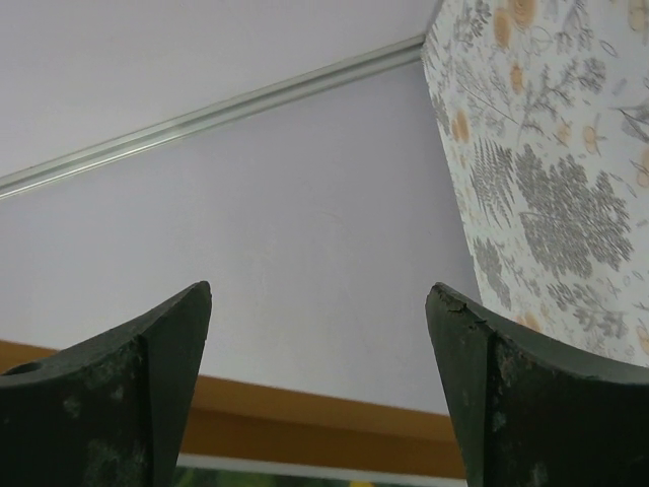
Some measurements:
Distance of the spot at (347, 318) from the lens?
716 mm.
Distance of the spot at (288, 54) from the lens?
521 mm.
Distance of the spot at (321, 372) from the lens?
739 mm.
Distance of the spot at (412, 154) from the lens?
654 mm.
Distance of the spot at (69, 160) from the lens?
694 mm.
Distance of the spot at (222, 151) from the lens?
680 mm.
